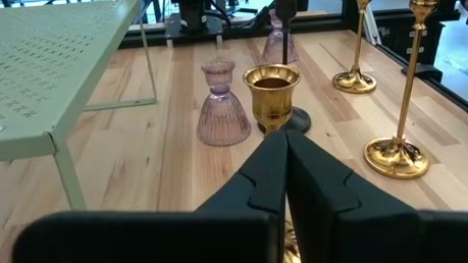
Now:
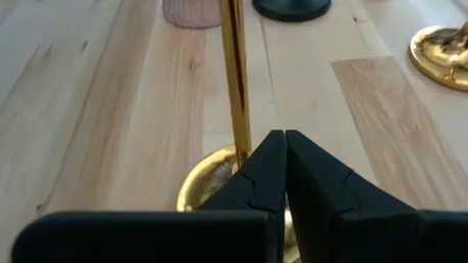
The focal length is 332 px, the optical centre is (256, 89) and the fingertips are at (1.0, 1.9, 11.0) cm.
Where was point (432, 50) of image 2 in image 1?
[376, 154]
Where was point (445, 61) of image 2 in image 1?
[386, 162]
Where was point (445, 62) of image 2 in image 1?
[386, 163]
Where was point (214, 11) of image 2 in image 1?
[235, 132]
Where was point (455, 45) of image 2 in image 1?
[389, 151]
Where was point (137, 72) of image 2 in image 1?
[188, 178]
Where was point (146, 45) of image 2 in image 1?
[190, 159]
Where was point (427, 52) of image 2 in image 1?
[373, 156]
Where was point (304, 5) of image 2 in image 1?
[293, 127]
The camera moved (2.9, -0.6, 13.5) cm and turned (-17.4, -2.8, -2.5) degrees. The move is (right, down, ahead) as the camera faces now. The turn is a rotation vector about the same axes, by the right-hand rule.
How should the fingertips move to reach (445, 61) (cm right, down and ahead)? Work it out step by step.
Same point in image 1: (386, 162)
Lens distortion: small
With the camera's turn undone = (386, 162) rotated by (17.4, 2.8, 2.5) degrees = (401, 66)
Shift in x = 401 − 445 = -44 px
Pixels from centre = 401 − 256 = 145 px
Depth = (focal length × move right − pixels from centre × move ahead) / shift = (332 × 2.9 − 145 × 13.5) / (-44) = (962.8 − 1957.5) / (-44) = -994.7 / (-44) = 22.6 cm
Right of the camera ≈ 13.0 cm
Down from the camera ≈ -2.0 cm
Offset = (right, down, depth) − fingertips = (13.0, -2.0, 22.6) − (1.0, 1.9, 11.0) = (12.0, -3.9, 11.6) cm
If I closed now, would that point be between the fingertips? no
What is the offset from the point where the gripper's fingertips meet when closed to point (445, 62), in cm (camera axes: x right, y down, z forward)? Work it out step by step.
Same point in image 1: (386, 163)
Lens distortion: small
With the camera's turn undone = (386, 163) rotated by (17.4, 2.8, 2.5) degrees = (401, 67)
Shift in x = 401 − 445 = -44 px
Pixels from centre = 401 − 256 = 145 px
Depth = (focal length × move right − pixels from centre × move ahead) / shift = (332 × 2.9 − 145 × 13.5) / (-44) = (962.8 − 1957.5) / (-44) = -994.7 / (-44) = 22.6 cm
Right of the camera ≈ 13.0 cm
Down from the camera ≈ -1.9 cm
Offset = (right, down, depth) − fingertips = (13.0, -1.9, 22.6) − (1.0, 1.9, 11.0) = (12.0, -3.8, 11.6) cm
If I closed now, would that point be between the fingertips? no
